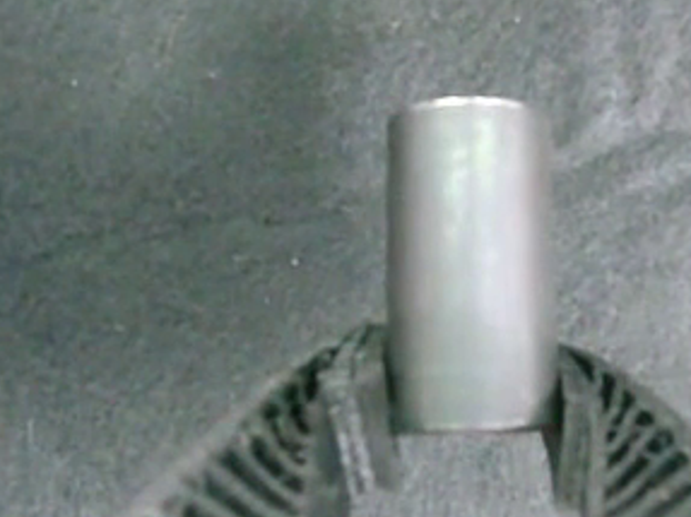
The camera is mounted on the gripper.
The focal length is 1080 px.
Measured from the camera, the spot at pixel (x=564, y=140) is 0.17 m away.
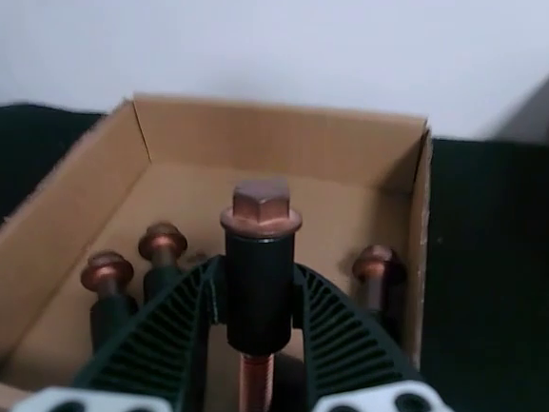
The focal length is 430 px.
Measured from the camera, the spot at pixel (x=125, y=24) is 0.26 m away.
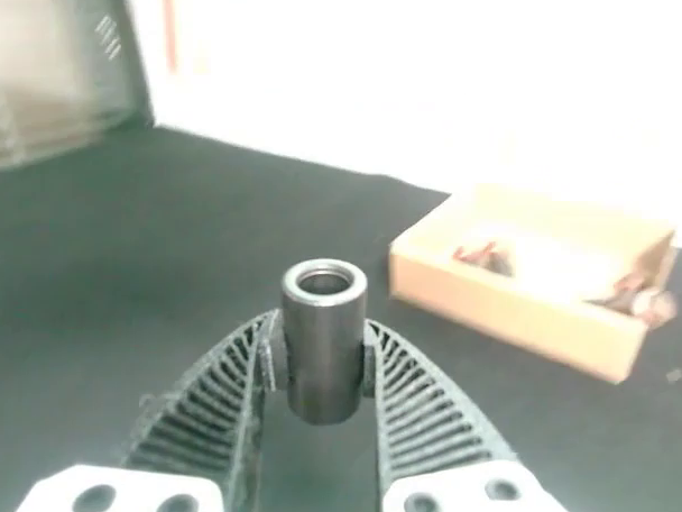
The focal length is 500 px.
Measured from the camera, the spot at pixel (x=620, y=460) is 0.24 m away.
